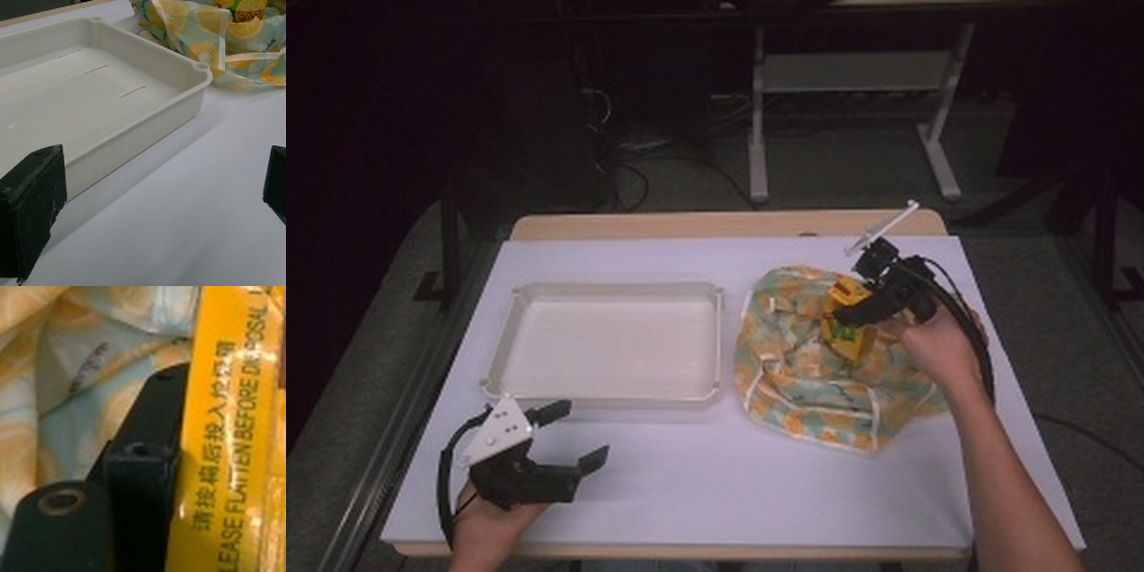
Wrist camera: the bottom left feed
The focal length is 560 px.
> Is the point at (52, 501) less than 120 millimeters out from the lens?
yes
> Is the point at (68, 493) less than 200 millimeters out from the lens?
yes
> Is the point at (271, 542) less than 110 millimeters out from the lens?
yes
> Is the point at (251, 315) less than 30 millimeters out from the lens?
no
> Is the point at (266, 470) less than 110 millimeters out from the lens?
yes
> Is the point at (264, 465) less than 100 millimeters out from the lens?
yes
